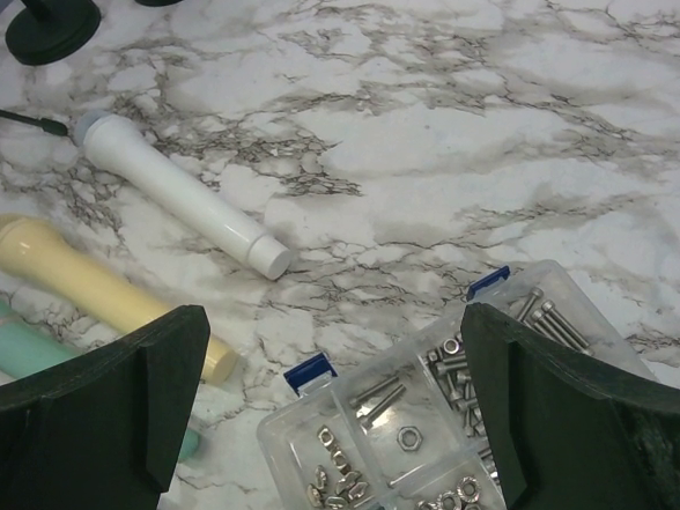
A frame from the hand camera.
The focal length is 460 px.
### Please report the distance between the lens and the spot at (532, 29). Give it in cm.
40 cm

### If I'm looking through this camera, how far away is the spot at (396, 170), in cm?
36 cm

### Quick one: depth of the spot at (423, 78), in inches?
16 in

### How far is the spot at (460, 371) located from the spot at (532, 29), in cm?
32 cm

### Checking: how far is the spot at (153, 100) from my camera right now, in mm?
453 mm

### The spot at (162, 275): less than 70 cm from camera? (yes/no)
yes

